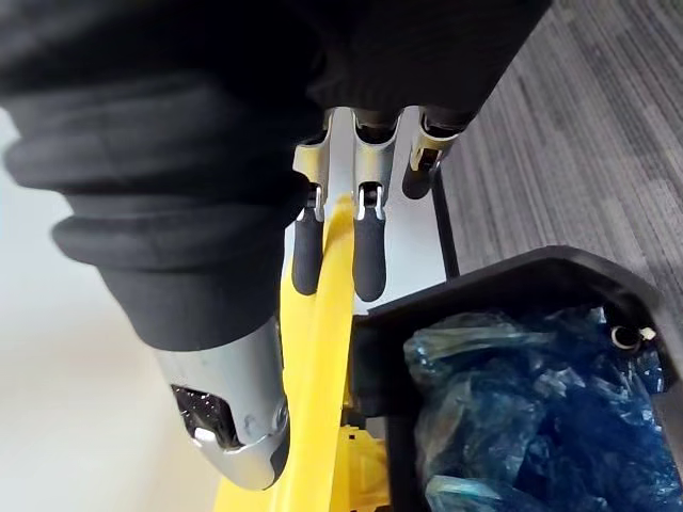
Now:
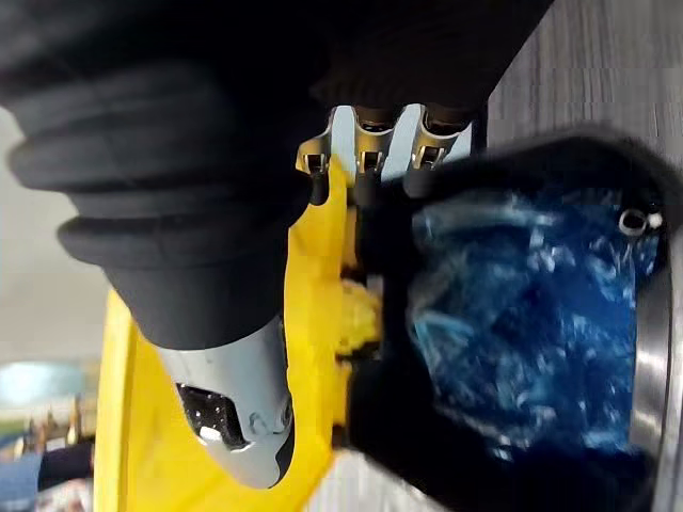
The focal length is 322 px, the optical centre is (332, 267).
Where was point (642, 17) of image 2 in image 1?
[570, 166]
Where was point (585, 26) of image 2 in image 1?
[521, 177]
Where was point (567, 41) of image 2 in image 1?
[509, 189]
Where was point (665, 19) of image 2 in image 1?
[590, 165]
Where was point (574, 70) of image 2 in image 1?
[522, 211]
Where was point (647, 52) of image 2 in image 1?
[582, 191]
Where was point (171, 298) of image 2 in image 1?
on the gripper
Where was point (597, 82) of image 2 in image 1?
[545, 218]
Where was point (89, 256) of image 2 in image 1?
on the gripper
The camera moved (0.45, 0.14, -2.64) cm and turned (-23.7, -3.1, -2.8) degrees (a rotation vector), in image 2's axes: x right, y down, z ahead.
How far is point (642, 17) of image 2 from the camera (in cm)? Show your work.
In image 1: (570, 166)
Lens distortion: too large to triangulate
Depth ≈ 50.5 cm
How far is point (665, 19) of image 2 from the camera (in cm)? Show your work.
In image 1: (590, 165)
Lens distortion: too large to triangulate
Depth ≈ 48.2 cm
